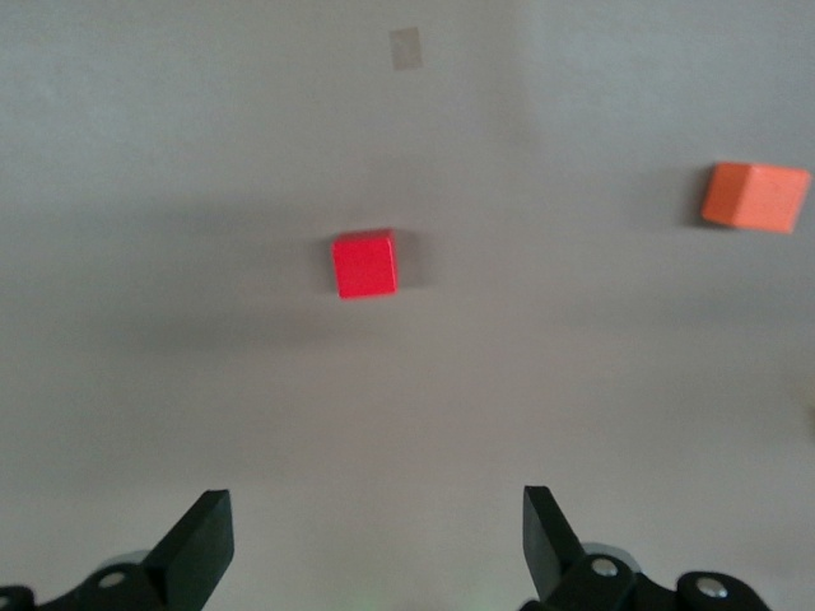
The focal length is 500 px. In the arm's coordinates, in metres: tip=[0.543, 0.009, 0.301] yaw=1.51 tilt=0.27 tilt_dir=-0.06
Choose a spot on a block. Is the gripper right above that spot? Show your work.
Block: pixel (751, 196)
Where the gripper would land: (399, 261)
Error right in the image ≈ 0.285 m
Error up in the image ≈ 0.060 m
Image right, in the arm's axes = (cos(yaw), sin(yaw)) = (cos(1.51), sin(1.51)) = (0.061, 0.998)
Image up, in the arm's axes = (-sin(yaw), cos(yaw)) = (-0.998, 0.061)
Move = error right * image right + error up * image up = 0.285 * (0.061, 0.998) + 0.060 * (-0.998, 0.061) = (-0.042, 0.288) m
New position = tip + move = (0.543, 0.009) + (-0.042, 0.288) = (0.501, 0.297) m
Length of the move = sqrt((-0.042)^2 + 0.288^2) = 0.291 m
Lined up (within 0.02 m)? 0.291 >= 0.02, so no
